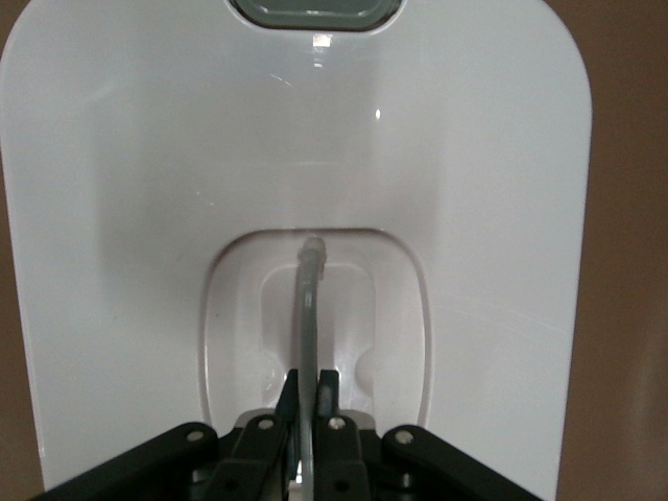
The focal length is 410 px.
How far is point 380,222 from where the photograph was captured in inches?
6.51

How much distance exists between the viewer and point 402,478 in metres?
0.106

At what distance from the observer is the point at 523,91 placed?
0.514ft

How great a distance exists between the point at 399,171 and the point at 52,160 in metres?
0.127

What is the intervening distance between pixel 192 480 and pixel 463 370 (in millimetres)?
117

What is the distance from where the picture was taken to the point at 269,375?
0.560ft

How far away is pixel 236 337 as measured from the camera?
0.169 metres

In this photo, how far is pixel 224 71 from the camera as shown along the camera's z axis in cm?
14.6

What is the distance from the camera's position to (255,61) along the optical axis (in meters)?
0.146

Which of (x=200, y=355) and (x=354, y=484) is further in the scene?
(x=200, y=355)

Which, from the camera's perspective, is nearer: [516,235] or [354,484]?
[354,484]

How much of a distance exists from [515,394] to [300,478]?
0.331ft

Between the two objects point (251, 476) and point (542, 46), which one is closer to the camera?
point (251, 476)

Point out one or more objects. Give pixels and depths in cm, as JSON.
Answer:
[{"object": "thin grey handle", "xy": [310, 304], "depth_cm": 15.3}]

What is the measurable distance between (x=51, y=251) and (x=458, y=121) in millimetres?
162

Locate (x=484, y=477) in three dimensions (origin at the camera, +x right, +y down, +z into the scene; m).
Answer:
(0.035, 0.052, 0.094)

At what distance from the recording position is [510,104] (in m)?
0.158

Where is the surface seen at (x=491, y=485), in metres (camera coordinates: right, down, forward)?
(0.035, 0.052, 0.091)
